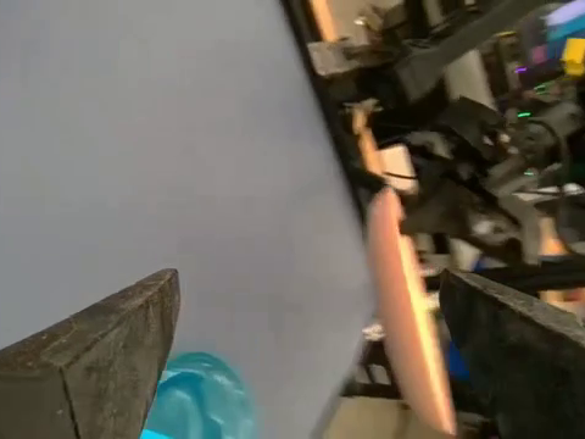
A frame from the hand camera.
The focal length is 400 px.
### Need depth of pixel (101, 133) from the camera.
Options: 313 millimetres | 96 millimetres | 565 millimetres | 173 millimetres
313 millimetres

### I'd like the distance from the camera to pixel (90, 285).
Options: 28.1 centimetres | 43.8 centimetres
28.1 centimetres

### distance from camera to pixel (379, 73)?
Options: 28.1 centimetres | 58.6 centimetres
58.6 centimetres

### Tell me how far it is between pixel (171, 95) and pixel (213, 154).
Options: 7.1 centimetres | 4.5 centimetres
7.1 centimetres

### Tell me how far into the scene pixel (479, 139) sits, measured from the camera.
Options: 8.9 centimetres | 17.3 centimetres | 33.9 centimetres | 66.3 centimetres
33.9 centimetres

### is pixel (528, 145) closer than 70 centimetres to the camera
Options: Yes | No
Yes

